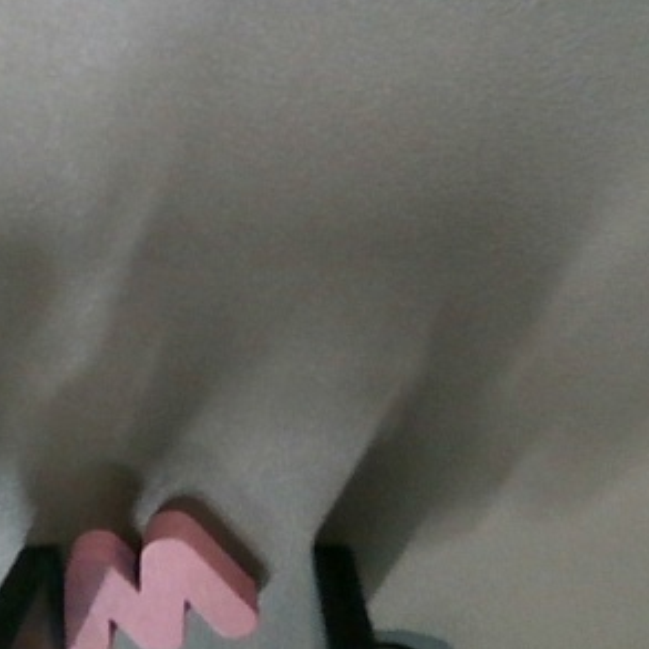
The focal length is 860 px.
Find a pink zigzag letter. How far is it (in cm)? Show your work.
Location: (187, 572)
Edge pixels: (67, 607), (237, 566)
Size in pixels = √((237 − 67)² + (607 − 566)²) = 175 px
Actual size ≈ 3.0 cm
Distance = focal length × actual size ÷ size in pixels = 860 × 3.0 ÷ 175 = 14.7 cm
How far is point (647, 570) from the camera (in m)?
0.157
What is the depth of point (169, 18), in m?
0.124
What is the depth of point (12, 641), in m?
0.125
